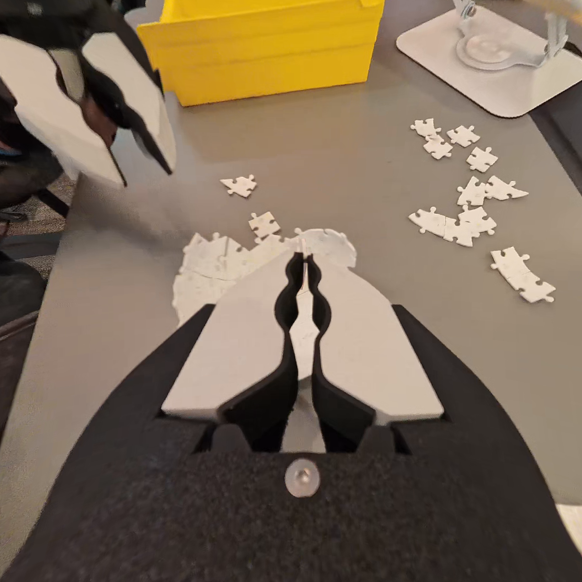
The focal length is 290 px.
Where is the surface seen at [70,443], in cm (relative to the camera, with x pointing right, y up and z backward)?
(-18.3, -12.6, -25.8)

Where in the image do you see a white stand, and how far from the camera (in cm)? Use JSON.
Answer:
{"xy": [493, 63], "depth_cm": 36.2}

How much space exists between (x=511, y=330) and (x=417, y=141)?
0.798 ft

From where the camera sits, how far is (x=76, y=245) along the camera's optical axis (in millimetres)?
336

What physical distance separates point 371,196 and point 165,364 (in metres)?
0.300

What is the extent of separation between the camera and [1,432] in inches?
11.71

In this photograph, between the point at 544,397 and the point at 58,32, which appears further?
the point at 544,397

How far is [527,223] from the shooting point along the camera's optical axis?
0.921ft

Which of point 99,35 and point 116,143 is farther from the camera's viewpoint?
point 116,143

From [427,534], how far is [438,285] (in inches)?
10.28

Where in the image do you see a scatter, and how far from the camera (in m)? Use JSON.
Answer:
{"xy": [471, 193], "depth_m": 0.299}

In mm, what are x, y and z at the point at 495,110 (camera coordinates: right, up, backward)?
(261, 230, -338)

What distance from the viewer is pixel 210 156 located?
1.204ft

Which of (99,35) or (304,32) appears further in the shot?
(304,32)

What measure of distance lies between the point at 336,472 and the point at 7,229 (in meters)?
1.789

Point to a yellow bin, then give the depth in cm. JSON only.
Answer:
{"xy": [268, 19], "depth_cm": 30.7}

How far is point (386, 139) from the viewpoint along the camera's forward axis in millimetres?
345

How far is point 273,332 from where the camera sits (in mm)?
84

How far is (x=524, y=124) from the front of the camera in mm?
329

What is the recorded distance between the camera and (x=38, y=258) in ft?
3.903
